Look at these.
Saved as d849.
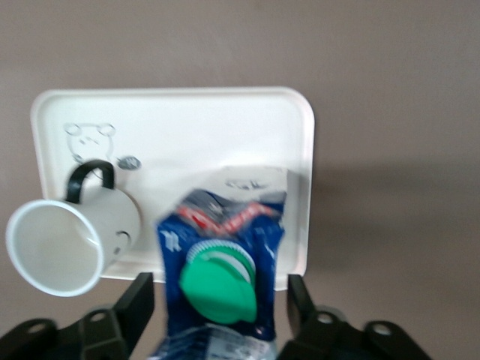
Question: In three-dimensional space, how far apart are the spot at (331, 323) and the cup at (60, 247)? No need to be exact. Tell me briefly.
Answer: About 31 cm.

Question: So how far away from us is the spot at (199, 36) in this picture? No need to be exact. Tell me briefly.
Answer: About 29 cm from the camera.

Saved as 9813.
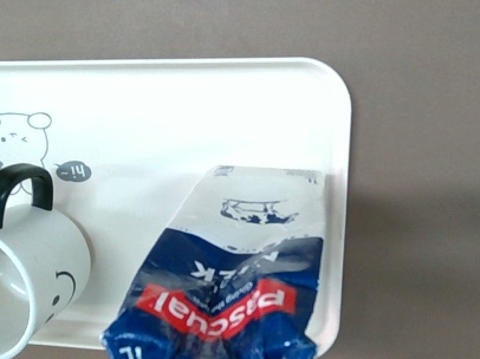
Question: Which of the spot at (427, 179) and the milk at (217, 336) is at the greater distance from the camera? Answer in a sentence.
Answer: The spot at (427, 179) is the farther one.

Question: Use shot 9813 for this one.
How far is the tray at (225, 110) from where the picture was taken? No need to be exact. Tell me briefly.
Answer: Estimated at 33 cm.

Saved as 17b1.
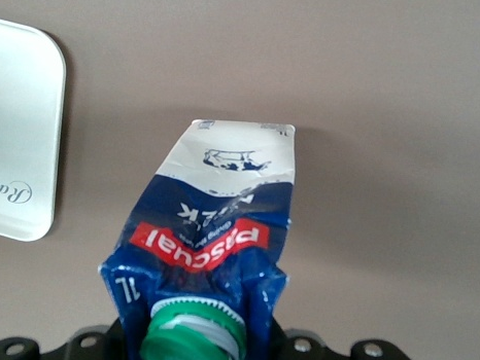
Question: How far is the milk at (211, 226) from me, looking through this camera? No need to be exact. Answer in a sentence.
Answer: It's 16 cm away.

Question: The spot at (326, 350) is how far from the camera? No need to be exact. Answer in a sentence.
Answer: That's 11 cm.

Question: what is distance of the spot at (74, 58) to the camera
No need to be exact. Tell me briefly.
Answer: Depth: 35 cm.

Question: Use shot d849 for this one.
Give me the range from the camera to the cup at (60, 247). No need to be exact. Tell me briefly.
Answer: Around 31 cm.

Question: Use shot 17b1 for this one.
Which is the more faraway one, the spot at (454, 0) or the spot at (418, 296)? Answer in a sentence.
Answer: The spot at (418, 296) is further.

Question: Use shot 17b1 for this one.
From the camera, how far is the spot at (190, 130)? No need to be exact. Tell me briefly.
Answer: 27 cm or so.

